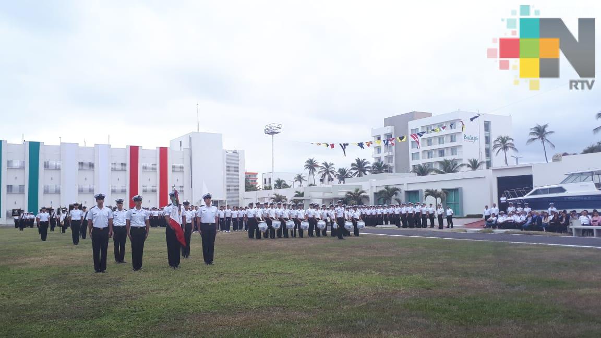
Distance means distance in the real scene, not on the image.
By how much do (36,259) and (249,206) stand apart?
11.3 metres

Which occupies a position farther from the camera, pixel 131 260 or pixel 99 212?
pixel 131 260

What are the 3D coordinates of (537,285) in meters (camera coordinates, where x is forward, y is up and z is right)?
(8.79, -2.12, 4.30)

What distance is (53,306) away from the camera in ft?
25.8

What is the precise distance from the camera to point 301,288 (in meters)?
8.94

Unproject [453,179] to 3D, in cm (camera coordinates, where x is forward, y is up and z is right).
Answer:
(4847, -102, 1535)

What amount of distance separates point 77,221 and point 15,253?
4146 millimetres

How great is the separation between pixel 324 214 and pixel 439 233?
642 centimetres

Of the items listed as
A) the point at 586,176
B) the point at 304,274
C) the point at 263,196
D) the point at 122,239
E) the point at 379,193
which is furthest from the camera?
the point at 263,196

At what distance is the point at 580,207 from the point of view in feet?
89.6

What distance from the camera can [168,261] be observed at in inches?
500

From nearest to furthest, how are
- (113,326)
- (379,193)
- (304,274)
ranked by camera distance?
1. (113,326)
2. (304,274)
3. (379,193)

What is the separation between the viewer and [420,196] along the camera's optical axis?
5222 cm

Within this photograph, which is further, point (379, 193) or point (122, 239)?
point (379, 193)

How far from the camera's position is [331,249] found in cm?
1684

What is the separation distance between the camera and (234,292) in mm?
8711

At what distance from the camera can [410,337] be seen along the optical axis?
5711mm

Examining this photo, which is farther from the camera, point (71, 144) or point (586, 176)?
point (71, 144)

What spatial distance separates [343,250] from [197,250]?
536 cm

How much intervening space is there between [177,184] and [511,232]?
151 feet

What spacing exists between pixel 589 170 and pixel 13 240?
32516mm

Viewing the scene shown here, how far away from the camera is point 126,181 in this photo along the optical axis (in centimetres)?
5959

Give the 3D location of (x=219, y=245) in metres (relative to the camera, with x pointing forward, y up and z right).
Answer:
(19.36, -3.08, -3.25)
